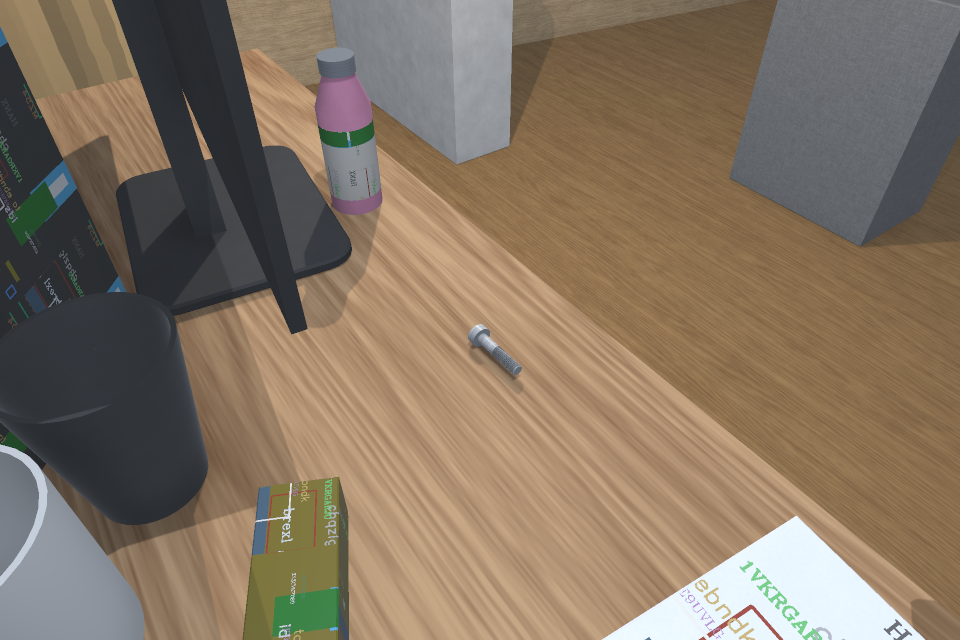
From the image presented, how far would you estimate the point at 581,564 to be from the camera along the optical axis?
0.36 m

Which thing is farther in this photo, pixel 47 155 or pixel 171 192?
pixel 171 192

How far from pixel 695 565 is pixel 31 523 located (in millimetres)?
335

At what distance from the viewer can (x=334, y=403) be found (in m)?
0.45

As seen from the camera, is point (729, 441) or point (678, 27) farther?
point (678, 27)

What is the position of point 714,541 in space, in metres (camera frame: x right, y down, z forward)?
(0.129, 0.122, 0.370)

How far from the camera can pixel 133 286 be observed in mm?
538

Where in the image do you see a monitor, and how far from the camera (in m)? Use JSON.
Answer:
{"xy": [213, 239], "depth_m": 0.567}

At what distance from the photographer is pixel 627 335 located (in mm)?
1712

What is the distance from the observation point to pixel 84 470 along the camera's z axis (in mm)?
331

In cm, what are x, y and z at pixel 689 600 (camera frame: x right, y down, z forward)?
(4.7, 6.3, 15.0)

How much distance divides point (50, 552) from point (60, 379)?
0.14m

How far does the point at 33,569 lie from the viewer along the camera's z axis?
252 millimetres

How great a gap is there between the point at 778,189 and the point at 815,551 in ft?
7.24

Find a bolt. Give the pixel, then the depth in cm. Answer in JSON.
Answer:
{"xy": [484, 340], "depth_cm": 47.3}

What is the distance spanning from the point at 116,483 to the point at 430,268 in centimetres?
28.3

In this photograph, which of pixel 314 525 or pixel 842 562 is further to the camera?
pixel 314 525

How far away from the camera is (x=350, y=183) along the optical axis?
589mm

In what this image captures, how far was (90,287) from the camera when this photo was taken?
44.9cm
